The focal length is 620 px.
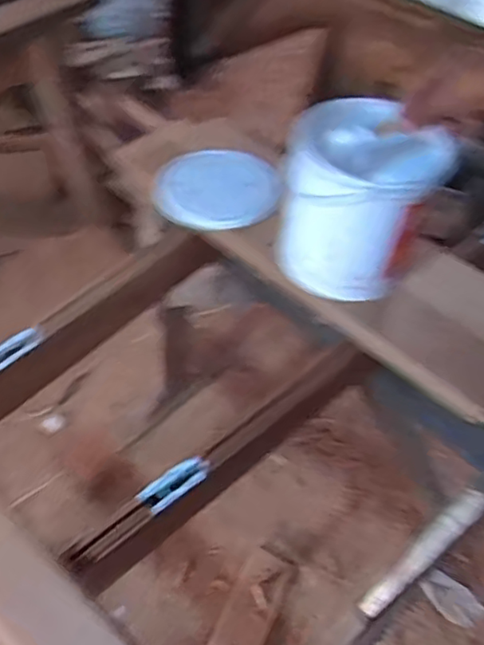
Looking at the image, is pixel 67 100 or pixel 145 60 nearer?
pixel 67 100

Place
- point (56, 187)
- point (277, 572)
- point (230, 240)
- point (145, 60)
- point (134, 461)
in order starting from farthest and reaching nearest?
point (145, 60) > point (56, 187) > point (134, 461) > point (277, 572) > point (230, 240)

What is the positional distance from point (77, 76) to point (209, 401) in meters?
0.922

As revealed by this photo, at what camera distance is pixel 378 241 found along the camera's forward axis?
0.731m

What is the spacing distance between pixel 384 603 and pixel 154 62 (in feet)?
6.658

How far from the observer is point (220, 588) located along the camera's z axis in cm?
139.9

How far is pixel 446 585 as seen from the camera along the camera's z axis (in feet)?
4.528

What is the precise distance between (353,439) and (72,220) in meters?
1.092

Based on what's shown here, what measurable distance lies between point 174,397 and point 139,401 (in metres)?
0.115

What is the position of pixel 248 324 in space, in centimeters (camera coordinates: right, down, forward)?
(2.0, 0.7, 200.2)

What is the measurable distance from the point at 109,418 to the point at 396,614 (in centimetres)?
84.1

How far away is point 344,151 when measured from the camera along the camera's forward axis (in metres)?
0.729

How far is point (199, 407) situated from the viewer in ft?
5.464

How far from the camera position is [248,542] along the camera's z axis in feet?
5.013

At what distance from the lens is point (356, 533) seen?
1.441m

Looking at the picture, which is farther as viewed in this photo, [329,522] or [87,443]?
[87,443]

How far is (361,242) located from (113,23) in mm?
1855

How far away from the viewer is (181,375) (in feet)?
5.336

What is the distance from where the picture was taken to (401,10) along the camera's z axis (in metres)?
1.563

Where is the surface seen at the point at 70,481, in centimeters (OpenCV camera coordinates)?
(-45.1, 41.6, 162.3)

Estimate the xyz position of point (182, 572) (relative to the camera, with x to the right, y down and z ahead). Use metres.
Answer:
(-0.137, 0.568, 1.426)

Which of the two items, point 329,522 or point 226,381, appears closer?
point 329,522

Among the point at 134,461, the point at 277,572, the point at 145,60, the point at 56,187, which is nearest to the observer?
the point at 277,572
